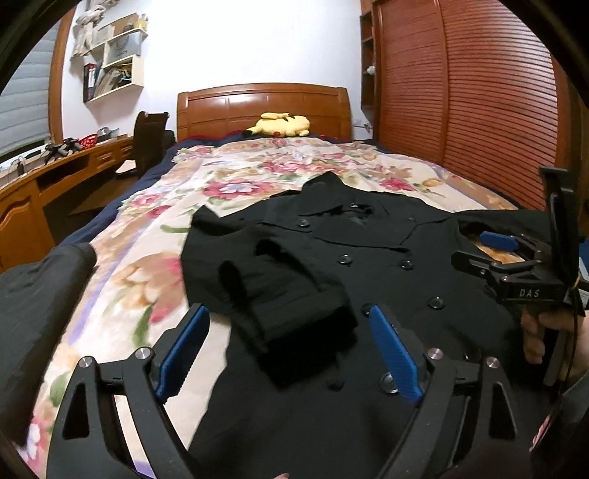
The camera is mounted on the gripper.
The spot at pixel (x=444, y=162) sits 1033 millimetres from the camera.
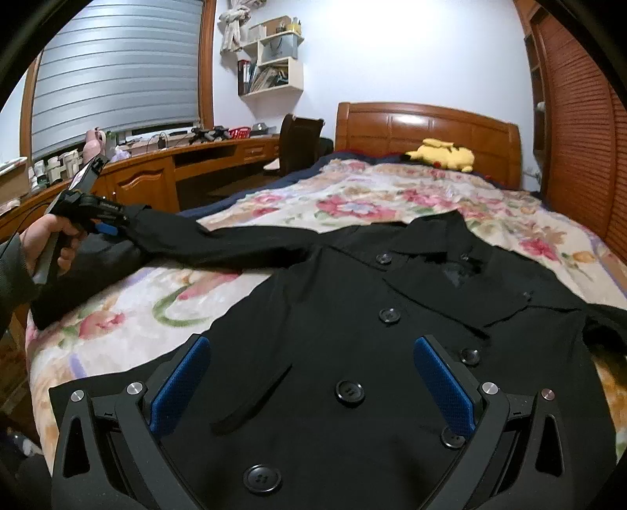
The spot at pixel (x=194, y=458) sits 118 millimetres from the camera.
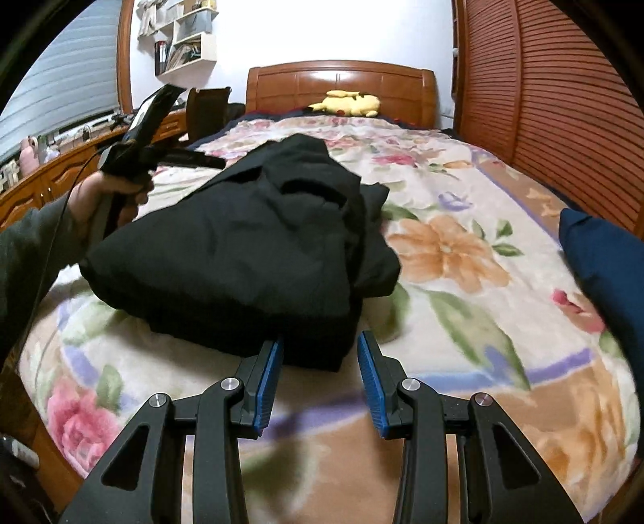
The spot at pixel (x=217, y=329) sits 133 millimetres from the camera.
